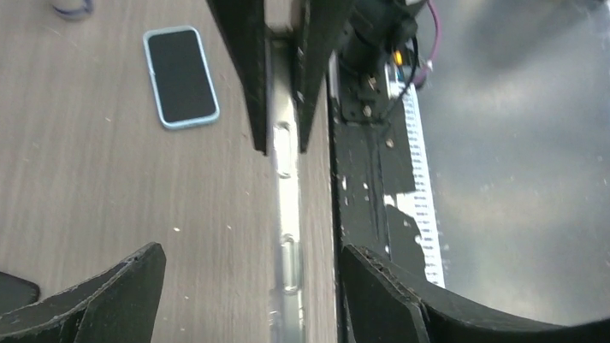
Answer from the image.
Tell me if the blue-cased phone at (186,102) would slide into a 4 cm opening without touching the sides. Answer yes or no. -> No.
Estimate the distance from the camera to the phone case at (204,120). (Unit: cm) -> ~48.1 cm.
